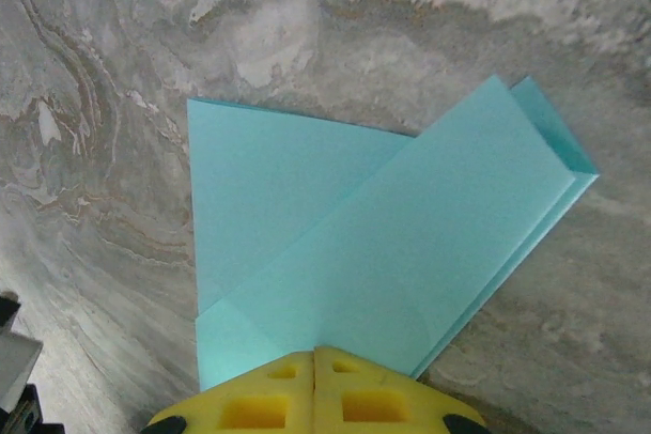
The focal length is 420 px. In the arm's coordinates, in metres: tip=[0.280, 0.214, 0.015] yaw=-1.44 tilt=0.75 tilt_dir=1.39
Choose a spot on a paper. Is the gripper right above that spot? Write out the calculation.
Paper: pixel (394, 244)
Spot straight below the gripper: (321, 365)
Gap right in the picture ≈ 0.018 m
Gap up in the picture ≈ 0.033 m
Picture right, in the arm's axes = (cos(yaw), sin(yaw)) = (cos(-1.44), sin(-1.44)) = (0.130, -0.991)
Picture up, in the arm's axes = (-sin(yaw), cos(yaw)) = (0.991, 0.130)
Move = gap right × picture right + gap up × picture up = 0.018 × (0.130, -0.991) + 0.033 × (0.991, 0.130) = (0.035, -0.014) m
Target = tip + move = (0.280, 0.214) + (0.035, -0.014) = (0.315, 0.200) m
Length of the move = √(0.035² + (-0.014)²) = 0.038 m
Lined up (within 0.02 m)? 0.038 ≥ 0.02, so no
